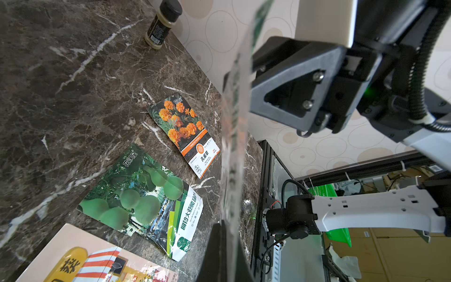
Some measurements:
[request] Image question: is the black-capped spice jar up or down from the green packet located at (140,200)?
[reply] up
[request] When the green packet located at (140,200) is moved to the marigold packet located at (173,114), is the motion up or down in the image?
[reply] up
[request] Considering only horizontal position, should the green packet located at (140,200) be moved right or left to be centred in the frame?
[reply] right
